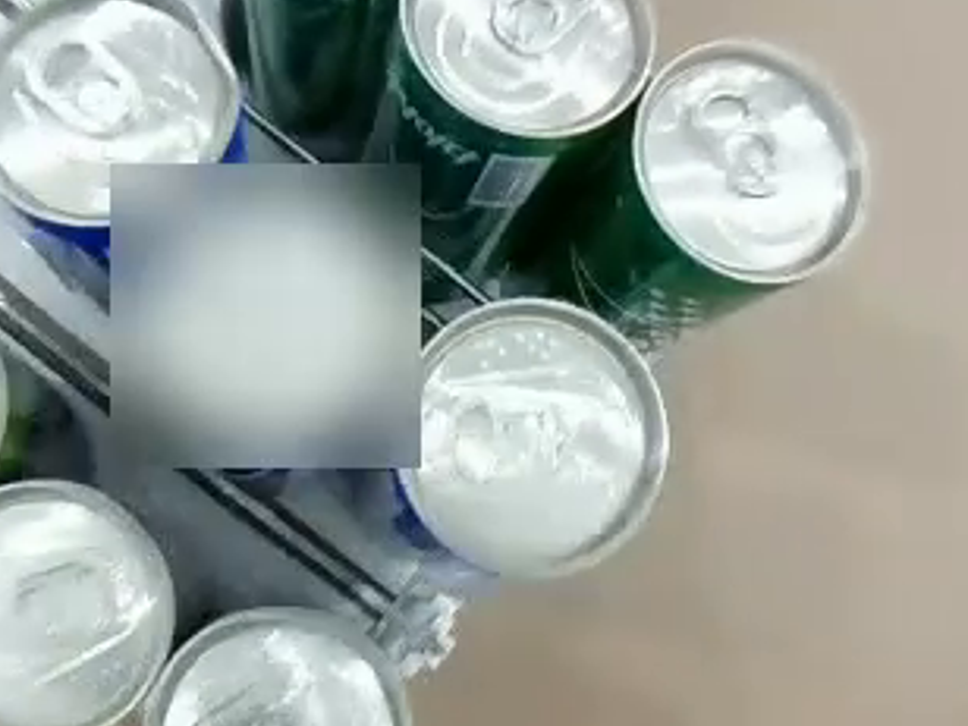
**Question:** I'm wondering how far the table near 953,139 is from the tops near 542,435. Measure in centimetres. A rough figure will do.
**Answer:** Just about 27 centimetres.

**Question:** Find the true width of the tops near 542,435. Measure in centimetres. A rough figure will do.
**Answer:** 5 centimetres wide.

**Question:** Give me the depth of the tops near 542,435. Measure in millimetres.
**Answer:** It's about 210 millimetres away.

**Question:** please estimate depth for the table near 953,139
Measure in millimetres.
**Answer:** I'd say 384 millimetres.

